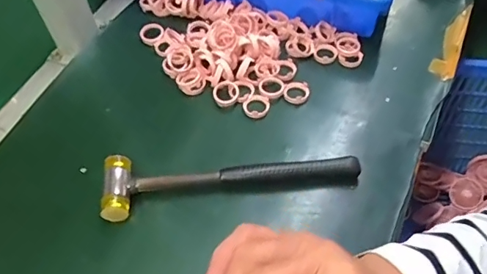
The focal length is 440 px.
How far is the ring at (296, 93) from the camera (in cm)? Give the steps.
Edges: (282, 93), (309, 93)
Physical size across the view ≈ 3.0 cm
Apparent size = 309 - 282 = 27 px
Depth = focal length * physical size / apparent size = 440 * 3.0 / 27 = 48.9 cm
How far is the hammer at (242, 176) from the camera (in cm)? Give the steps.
Edges: (103, 181), (356, 181)
Physical size across the view ≈ 24.4 cm
Apparent size = 356 - 103 = 253 px
Depth = focal length * physical size / apparent size = 440 * 24.4 / 253 = 42.4 cm
